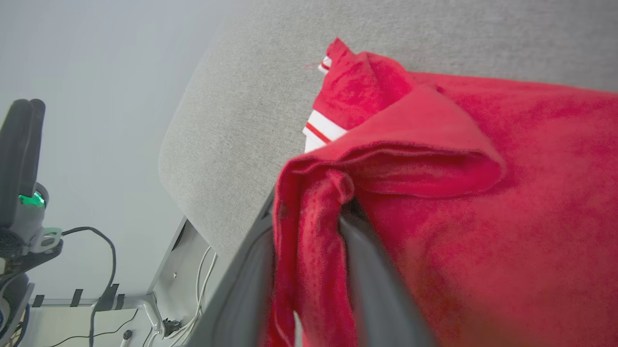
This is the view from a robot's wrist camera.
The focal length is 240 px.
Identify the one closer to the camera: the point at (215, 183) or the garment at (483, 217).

Between the point at (215, 183) and the garment at (483, 217), the one that comes first in depth is the garment at (483, 217).

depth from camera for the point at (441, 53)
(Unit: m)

Measured from the camera, the point at (441, 53) is 0.152 m away.

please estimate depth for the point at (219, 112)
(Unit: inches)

Along the camera's viewing axis, the point at (219, 112) is 12.9 in out.

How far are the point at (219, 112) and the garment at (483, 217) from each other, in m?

The segment joining the point at (219, 112) and the garment at (483, 217) has a length of 0.318 m.

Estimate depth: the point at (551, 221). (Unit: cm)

The point at (551, 221) lies at roughly 9.2 cm from the camera.

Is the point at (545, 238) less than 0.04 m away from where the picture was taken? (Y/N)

N

